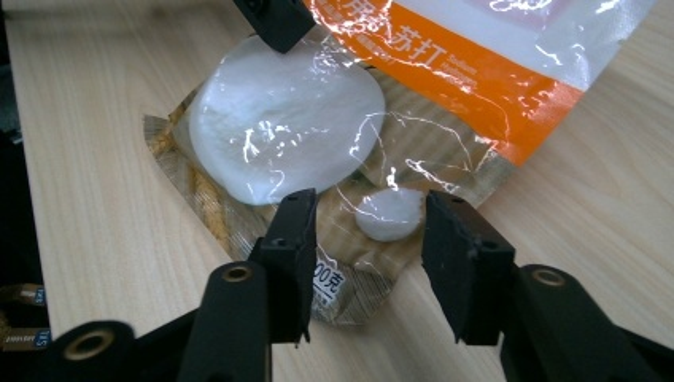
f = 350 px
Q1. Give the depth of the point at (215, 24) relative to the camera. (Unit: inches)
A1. 9.4in, roughly.

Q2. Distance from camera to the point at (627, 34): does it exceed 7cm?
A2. Yes

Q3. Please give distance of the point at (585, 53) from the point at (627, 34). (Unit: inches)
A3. 0.5in or so.

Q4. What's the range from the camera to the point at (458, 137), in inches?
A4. Roughly 5.4in from the viewpoint.

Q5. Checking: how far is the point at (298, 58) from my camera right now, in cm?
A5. Looks like 16.3cm.

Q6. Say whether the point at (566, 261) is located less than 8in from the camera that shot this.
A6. Yes

